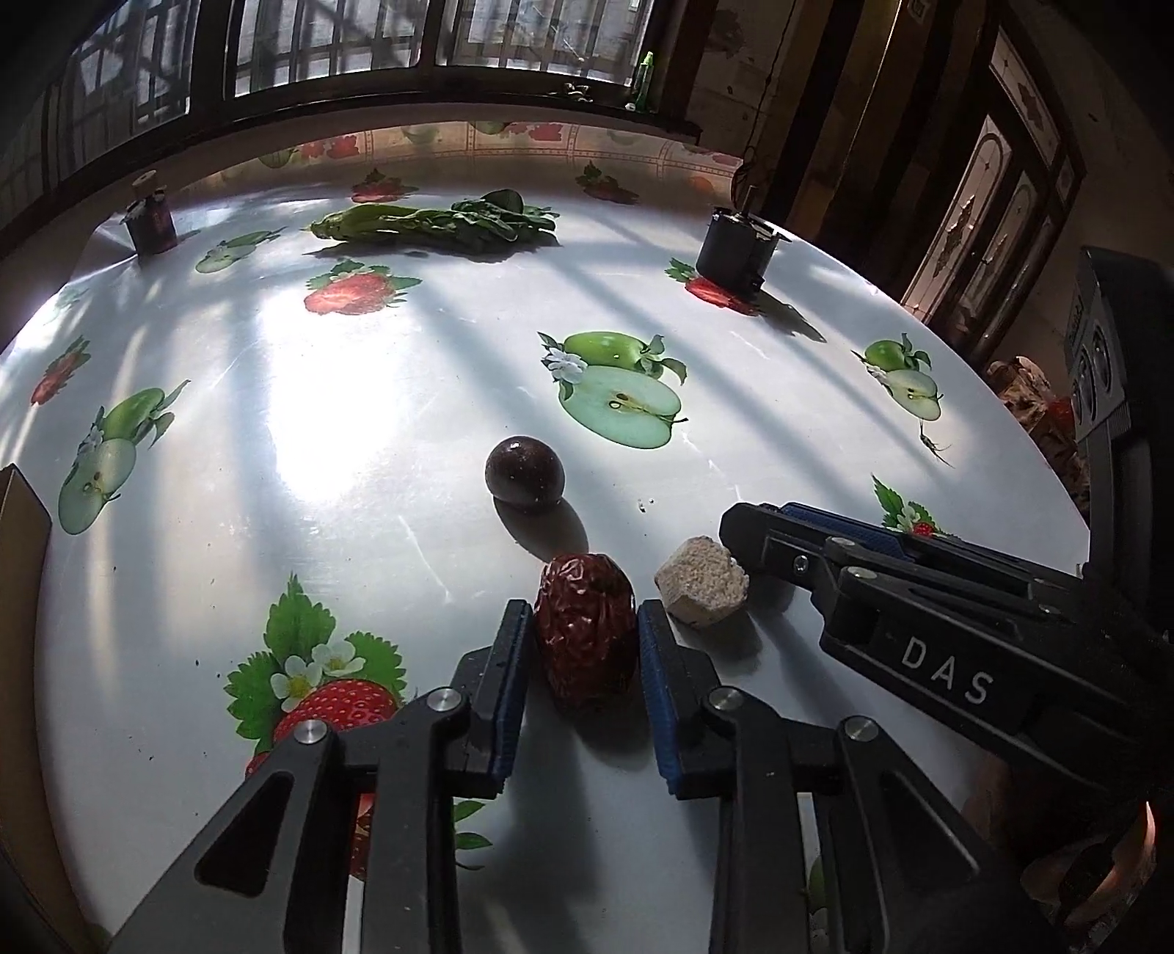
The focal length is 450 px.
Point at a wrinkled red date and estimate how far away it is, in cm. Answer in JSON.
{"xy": [588, 647], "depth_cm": 10.8}
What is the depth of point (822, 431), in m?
0.23
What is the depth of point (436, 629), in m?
0.12
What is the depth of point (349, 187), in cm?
36.9
